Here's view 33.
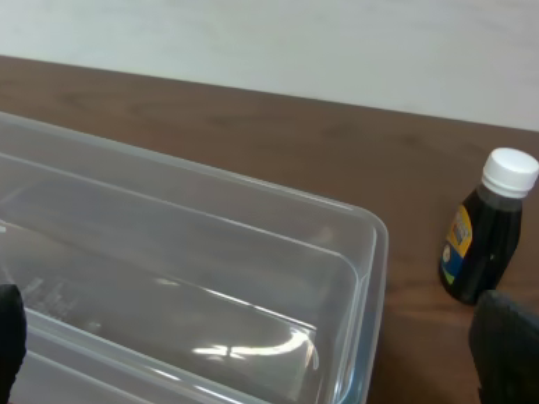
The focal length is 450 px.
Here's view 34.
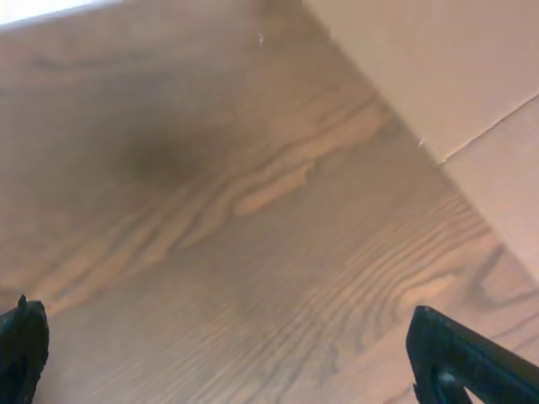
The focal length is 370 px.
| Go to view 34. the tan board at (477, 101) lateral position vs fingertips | right: 27.9 centimeters |
